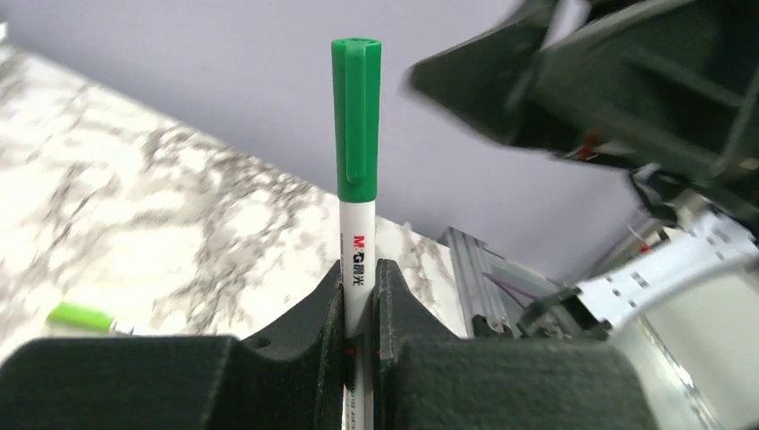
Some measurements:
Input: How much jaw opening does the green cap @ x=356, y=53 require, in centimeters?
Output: About 1.1 cm, judging by the image.
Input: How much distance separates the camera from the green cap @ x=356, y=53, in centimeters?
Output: The green cap @ x=356, y=53 sits about 9.1 cm away.
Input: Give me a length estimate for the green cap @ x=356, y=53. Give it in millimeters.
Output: I make the green cap @ x=356, y=53 about 40 mm.
